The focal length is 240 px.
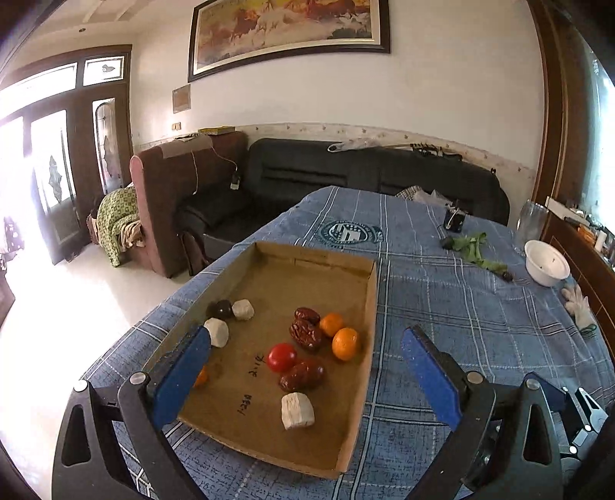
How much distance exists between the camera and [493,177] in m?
1.06

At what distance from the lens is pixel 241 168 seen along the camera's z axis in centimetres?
166.8

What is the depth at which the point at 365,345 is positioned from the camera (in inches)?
9.59

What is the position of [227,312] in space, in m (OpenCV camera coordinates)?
(-0.101, 0.068, 0.286)

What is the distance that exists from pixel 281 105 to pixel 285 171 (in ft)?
1.98

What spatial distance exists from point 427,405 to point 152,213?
1567 mm

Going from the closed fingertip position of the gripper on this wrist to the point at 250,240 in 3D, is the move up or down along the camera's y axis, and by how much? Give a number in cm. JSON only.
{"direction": "up", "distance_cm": 7.1}

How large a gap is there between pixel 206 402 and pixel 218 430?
0.109 feet

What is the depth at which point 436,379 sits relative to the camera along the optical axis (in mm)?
73

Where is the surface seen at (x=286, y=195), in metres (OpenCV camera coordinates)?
(-0.132, -0.424, 1.545)

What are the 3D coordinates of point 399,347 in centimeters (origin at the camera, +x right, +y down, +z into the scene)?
(11.6, 11.0, 26.4)

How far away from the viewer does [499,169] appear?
3.766ft

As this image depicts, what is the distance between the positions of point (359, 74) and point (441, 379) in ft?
5.94

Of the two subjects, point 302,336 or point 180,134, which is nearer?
point 302,336

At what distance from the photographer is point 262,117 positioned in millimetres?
1685

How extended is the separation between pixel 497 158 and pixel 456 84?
579 mm

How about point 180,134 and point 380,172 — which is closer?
point 380,172

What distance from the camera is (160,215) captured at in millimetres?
1286

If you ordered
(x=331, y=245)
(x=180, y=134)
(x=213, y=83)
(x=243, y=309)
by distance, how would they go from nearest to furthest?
(x=243, y=309) < (x=331, y=245) < (x=213, y=83) < (x=180, y=134)

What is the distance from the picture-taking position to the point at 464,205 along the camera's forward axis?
119.3 centimetres

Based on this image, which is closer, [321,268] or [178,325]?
[178,325]

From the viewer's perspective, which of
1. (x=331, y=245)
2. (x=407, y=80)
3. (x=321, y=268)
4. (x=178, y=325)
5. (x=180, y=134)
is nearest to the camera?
(x=178, y=325)

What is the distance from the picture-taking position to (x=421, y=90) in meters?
1.15

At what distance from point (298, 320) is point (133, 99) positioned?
147.17 inches

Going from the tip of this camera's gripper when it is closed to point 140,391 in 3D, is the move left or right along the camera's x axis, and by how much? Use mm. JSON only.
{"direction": "left", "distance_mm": 56}

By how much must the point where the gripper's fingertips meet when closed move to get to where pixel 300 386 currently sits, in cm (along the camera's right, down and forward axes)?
(-0.5, 8.7, 7.3)

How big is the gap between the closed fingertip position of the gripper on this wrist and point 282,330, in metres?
0.16
